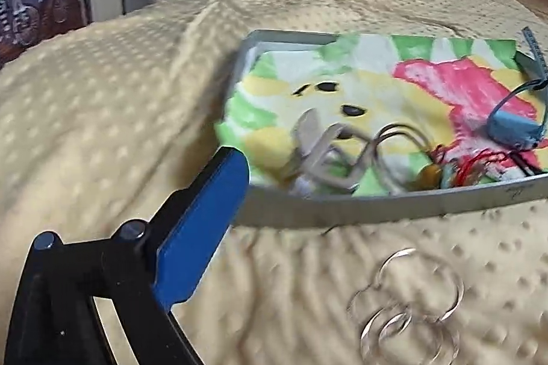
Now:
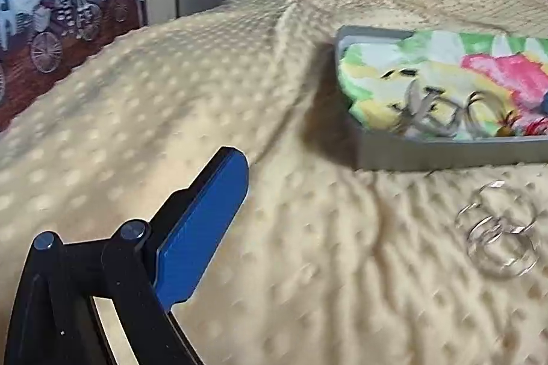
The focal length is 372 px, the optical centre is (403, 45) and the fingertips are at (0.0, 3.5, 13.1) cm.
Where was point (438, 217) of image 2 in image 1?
[325, 302]
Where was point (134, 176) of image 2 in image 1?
out of view
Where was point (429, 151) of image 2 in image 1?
[322, 208]
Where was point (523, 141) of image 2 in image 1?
[447, 192]
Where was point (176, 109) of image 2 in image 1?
[47, 146]
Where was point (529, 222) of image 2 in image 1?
[450, 305]
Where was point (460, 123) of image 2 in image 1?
[367, 169]
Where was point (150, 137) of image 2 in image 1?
[15, 184]
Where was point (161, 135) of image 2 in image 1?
[22, 181]
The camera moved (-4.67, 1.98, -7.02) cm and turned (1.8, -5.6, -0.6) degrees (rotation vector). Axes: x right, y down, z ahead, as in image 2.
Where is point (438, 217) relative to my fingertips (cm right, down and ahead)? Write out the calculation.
Match in image 1: (325, 302)
Lens distortion: too large to triangulate
Estimated depth ~ 21.4 cm
Right of the camera ~ 2.2 cm
Down from the camera ~ 10.8 cm
Offset = (right, down, depth) - fingertips = (2.2, 10.8, 21.4) - (0.0, 3.5, 13.1) = (2.2, 7.3, 8.3) cm
Is that point where the fingertips would close? no
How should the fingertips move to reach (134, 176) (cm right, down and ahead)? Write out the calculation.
Match in image 1: out of view, so can't triangulate
Estimated depth ~ 15.5 cm
Right of the camera ~ -14.7 cm
Down from the camera ~ 7.2 cm
Offset = (right, down, depth) - fingertips = (-14.7, 7.2, 15.5) - (0.0, 3.5, 13.1) = (-14.7, 3.7, 2.4) cm
Is that point where the fingertips would close? no
